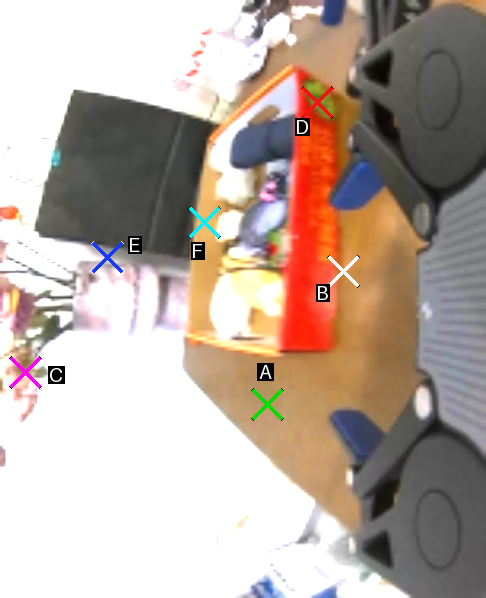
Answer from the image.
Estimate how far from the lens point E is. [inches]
About 22.4 inches.
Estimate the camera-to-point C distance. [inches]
About 14.5 inches.
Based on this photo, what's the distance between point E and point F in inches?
About 9.0 inches.
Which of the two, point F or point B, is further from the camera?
Point F.
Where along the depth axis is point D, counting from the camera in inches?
About 11.9 inches.
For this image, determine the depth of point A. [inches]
About 15.4 inches.
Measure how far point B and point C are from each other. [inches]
About 17.4 inches.
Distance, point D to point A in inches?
About 14.8 inches.
